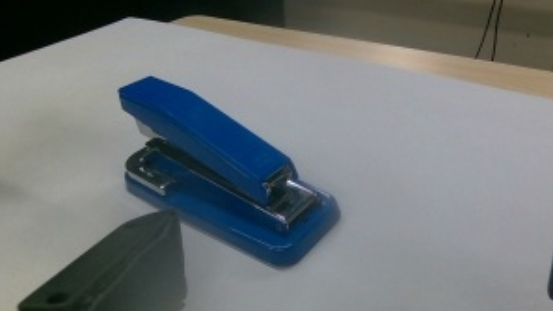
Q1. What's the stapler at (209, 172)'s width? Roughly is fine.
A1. I'd estimate 6 cm.

